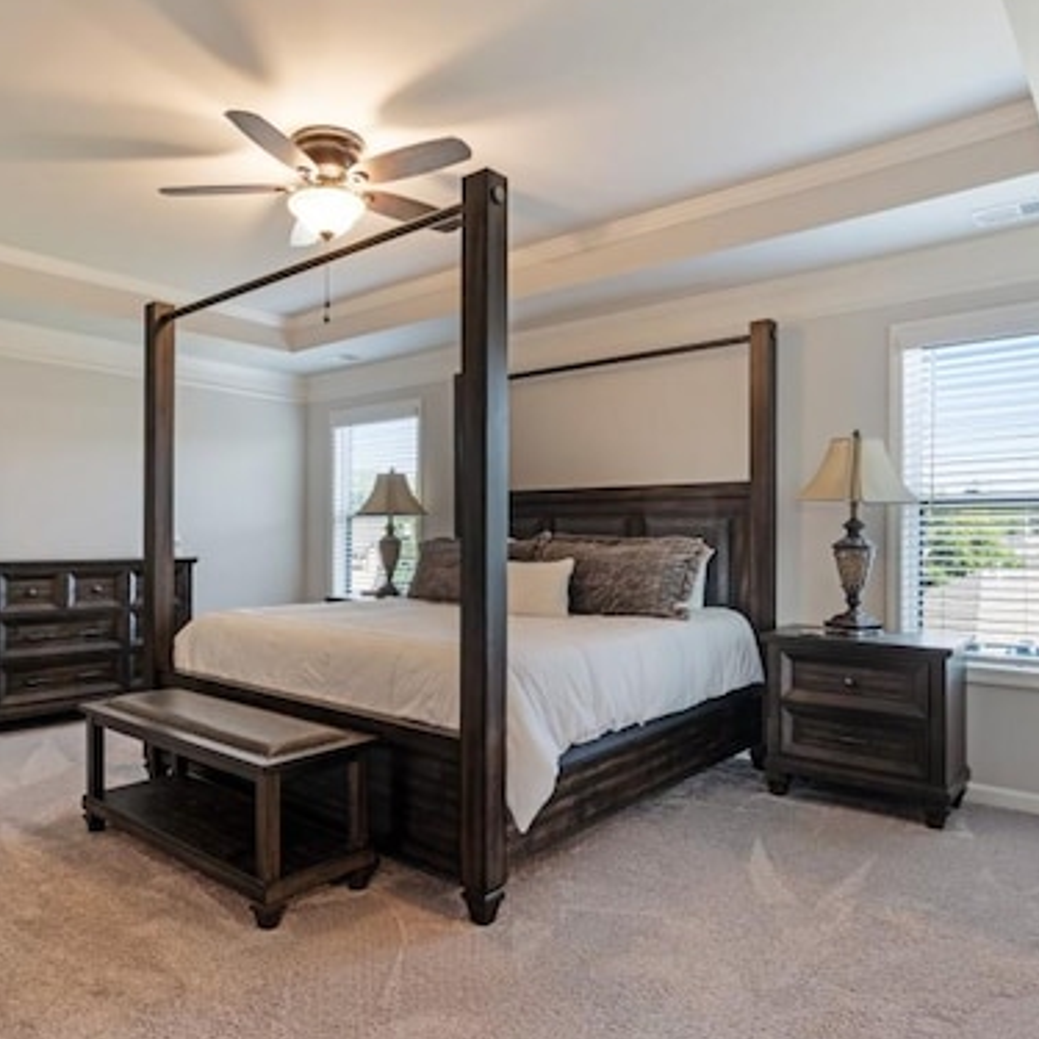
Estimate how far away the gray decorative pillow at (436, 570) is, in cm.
494.9
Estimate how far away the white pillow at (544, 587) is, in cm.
427.3
